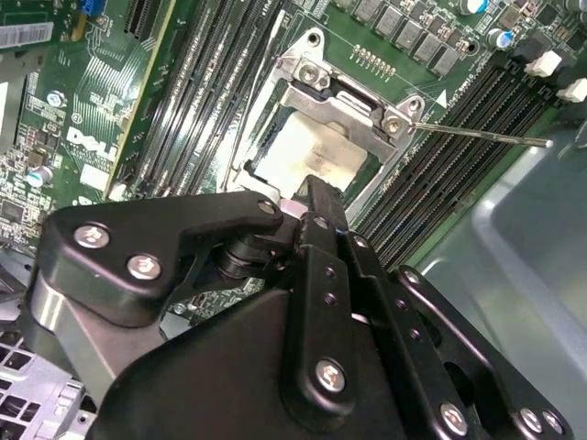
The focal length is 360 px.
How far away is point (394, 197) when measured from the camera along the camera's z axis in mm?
197

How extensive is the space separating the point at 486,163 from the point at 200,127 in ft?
0.482

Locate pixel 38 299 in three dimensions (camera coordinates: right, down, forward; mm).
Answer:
(-49, 16, 69)

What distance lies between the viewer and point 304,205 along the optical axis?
0.467 feet

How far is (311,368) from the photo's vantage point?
62 mm

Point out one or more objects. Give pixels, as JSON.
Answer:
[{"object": "thin socket lever", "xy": [511, 139]}]

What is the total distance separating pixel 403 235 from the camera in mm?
210

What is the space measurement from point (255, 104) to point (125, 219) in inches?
4.44

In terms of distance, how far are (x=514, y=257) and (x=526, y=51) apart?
8.9cm

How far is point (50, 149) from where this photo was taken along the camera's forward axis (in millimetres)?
189

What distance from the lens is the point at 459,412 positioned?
6.8cm

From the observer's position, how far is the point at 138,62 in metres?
0.166

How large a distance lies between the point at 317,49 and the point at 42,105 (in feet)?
0.448

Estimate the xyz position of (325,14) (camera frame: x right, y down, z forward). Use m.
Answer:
(0.014, -0.088, 0.155)

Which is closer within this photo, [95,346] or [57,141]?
[95,346]

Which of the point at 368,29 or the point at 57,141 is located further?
the point at 57,141

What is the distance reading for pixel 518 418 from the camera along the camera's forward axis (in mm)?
79

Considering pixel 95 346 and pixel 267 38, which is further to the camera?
pixel 267 38
